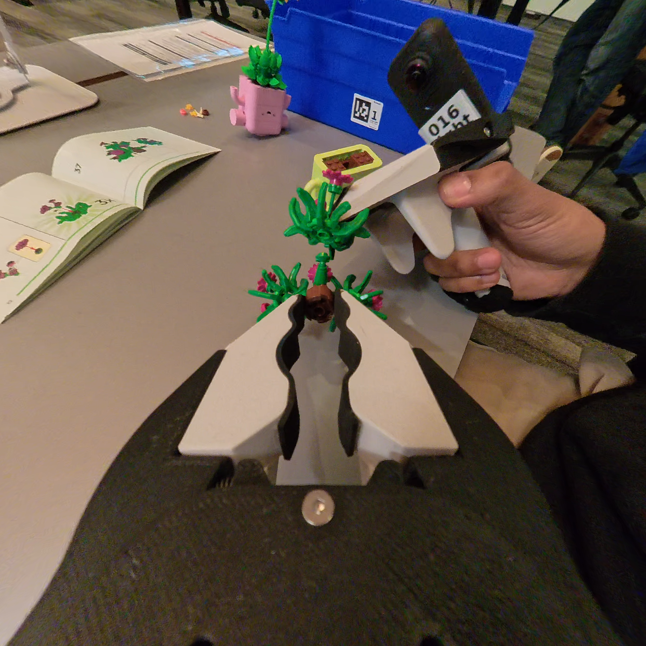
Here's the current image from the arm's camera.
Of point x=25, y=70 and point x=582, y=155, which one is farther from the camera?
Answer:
Looks like point x=582, y=155.
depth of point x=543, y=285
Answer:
0.198 m.
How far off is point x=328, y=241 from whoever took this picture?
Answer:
Roughly 0.138 m from the viewpoint.
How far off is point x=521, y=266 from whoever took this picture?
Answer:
That's 0.196 m.
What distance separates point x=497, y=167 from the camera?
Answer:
Close to 0.153 m.
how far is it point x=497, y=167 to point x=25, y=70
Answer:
Somewhere around 0.562 m.
